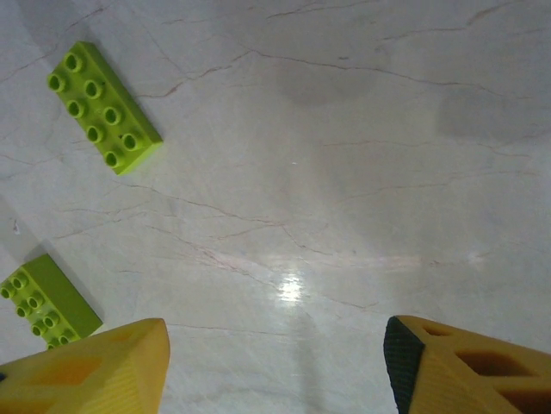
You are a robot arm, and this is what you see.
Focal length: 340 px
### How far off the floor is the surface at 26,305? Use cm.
Its height is 2.0 cm.

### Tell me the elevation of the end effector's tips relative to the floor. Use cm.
The drop is 8.8 cm.

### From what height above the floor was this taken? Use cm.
It's 16.3 cm up.

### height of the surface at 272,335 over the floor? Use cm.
Its height is 0.0 cm.

